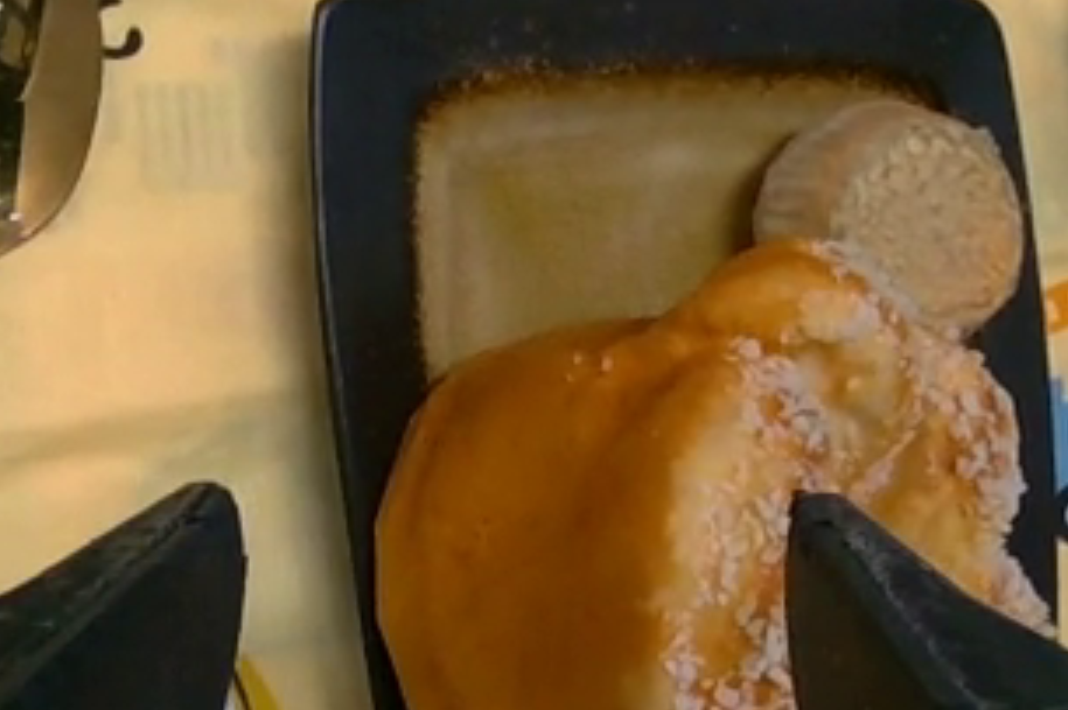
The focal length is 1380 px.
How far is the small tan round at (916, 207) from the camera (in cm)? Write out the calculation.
Physical size ~ 6.3 cm
Edge pixels: (787, 145), (1021, 258)
Size in pixels = sqrt((1021 - 787)**2 + (258 - 145)**2) = 260 px
Distance from the camera = focal length * physical size / size in pixels = 1380 * 6.3 / 260 = 33.4 cm
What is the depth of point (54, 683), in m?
0.094
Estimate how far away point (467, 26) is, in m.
0.280
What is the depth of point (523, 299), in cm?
30.6
